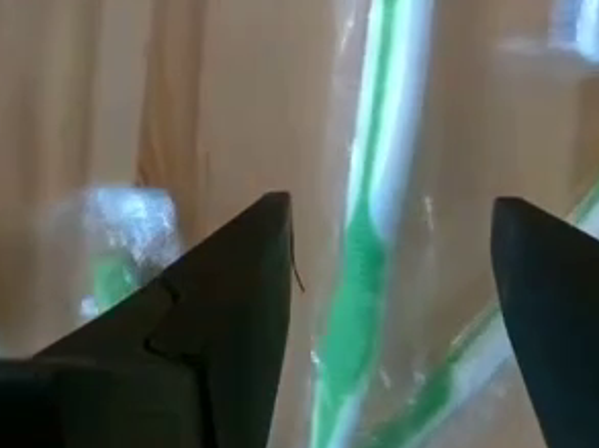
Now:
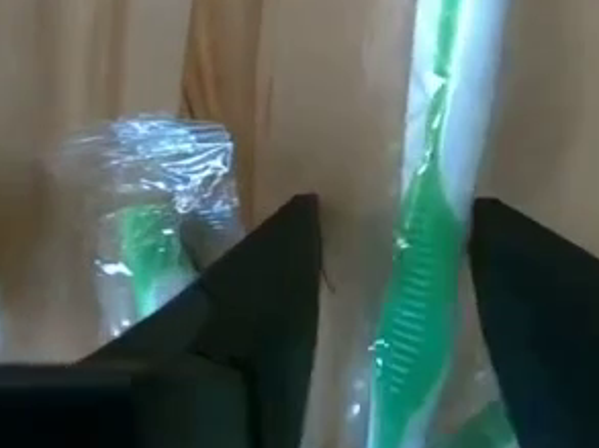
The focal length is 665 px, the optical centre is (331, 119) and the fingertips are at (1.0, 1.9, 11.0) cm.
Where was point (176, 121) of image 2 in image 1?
[133, 189]
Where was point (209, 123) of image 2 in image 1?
[158, 191]
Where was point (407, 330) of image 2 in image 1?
[342, 340]
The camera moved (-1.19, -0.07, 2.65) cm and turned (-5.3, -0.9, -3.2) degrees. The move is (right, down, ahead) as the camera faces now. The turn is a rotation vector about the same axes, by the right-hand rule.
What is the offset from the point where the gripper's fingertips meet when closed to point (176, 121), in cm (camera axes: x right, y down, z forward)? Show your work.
In image 1: (133, 189)
Lens distortion: small
Without the rotation = (133, 189) rotated by (5.3, 0.9, 3.2) degrees = (143, 116)
Disparity in x = 143 − 176 = -33 px
Pixels from centre = 143 − 331 = -188 px
Depth = (focal length × move right − pixels from centre × move ahead) ÷ disparity = (665 × (-1.19) − (-188) × 2.65) ÷ (-33) = (-791.35 − (-498.2)) ÷ (-33) = -293.15 ÷ (-33) = 8.9 cm
Right of the camera = (x − centre x) × depth ÷ focal length = (176 − 331) × 8.9 ÷ 665 = -2.1 cm
Down from the camera = (y − centre y) × depth ÷ focal length = (121 − 119) × 8.9 ÷ 665 = 0.0 cm
Offset = (right, down, depth) − fingertips = (-2.1, 0.0, 8.9) − (1.0, 1.9, 11.0) = (-3.1, -1.9, -2.1) cm
Is that point where the fingertips would close? no
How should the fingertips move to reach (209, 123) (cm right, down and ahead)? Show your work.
In image 1: (158, 191)
Lens distortion: small
Without the rotation = (158, 191) rotated by (5.3, 0.9, 3.2) degrees = (168, 120)
Disparity in x = 168 − 209 = -41 px
Pixels from centre = 168 − 331 = -163 px
Depth = (focal length × move right − pixels from centre × move ahead) ÷ disparity = (665 × (-1.19) − (-163) × 2.65) ÷ (-41) = (-791.35 − (-431.95)) ÷ (-41) = -359.4 ÷ (-41) = 8.8 cm
Right of the camera = (x − centre x) × depth ÷ focal length = (209 − 331) × 8.8 ÷ 665 = -1.6 cm
Down from the camera = (y − centre y) × depth ÷ focal length = (123 − 119) × 8.8 ÷ 665 = 0.1 cm
Offset = (right, down, depth) − fingertips = (-1.6, 0.1, 8.8) − (1.0, 1.9, 11.0) = (-2.6, -1.8, -2.2) cm
Is that point where the fingertips would close? no
